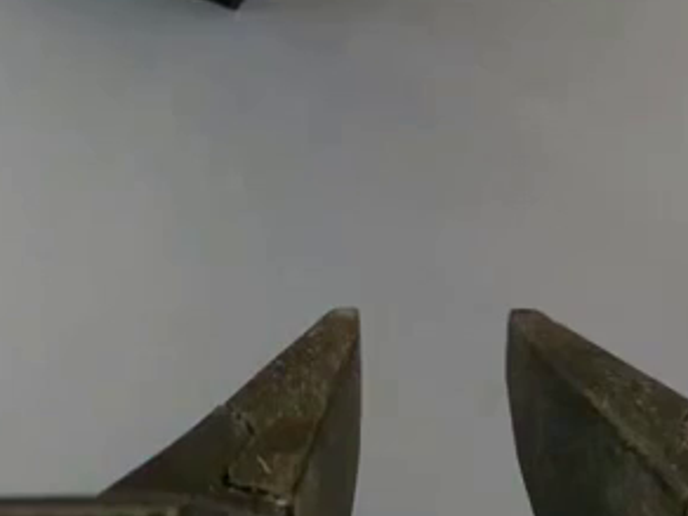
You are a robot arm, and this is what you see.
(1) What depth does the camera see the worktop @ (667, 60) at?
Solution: 12.0 inches.
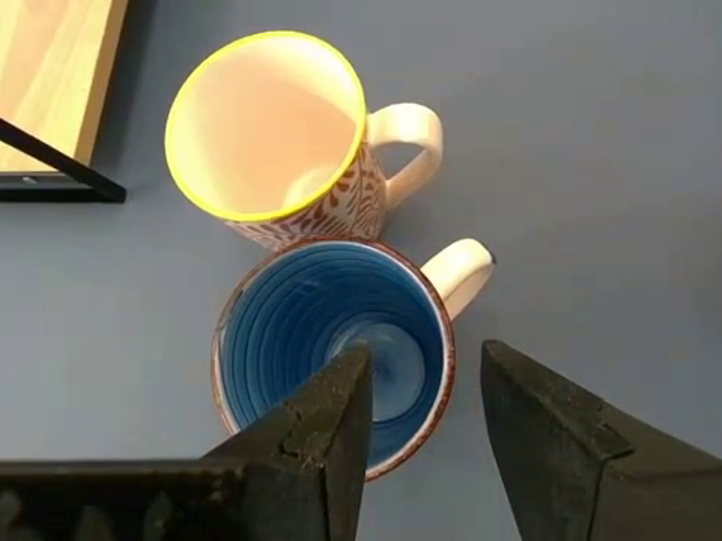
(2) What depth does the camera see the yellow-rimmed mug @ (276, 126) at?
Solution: 9.3 inches.
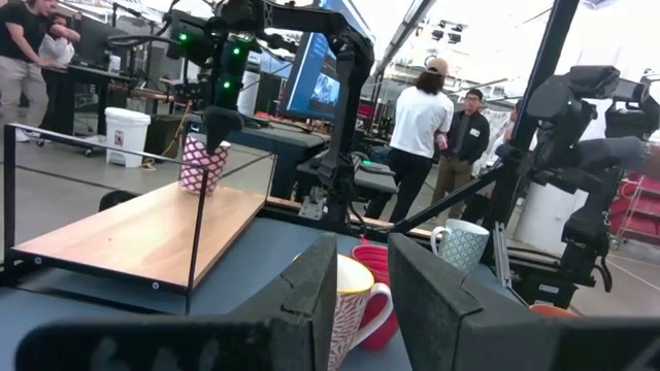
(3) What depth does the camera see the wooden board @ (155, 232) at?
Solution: 18.4 inches.
